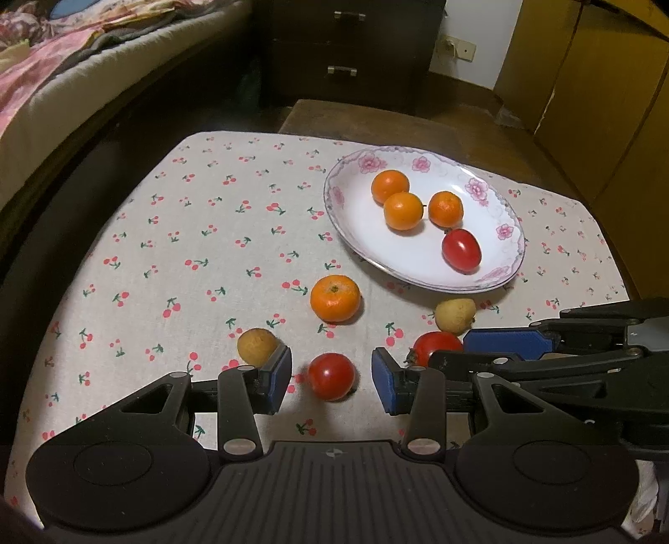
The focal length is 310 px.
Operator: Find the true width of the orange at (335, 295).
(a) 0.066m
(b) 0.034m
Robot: (b)
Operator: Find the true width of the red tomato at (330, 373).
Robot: 0.028m.
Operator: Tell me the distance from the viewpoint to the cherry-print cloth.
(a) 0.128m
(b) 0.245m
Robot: (b)
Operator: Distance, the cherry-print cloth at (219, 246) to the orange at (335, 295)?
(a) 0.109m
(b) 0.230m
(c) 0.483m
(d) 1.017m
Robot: (a)
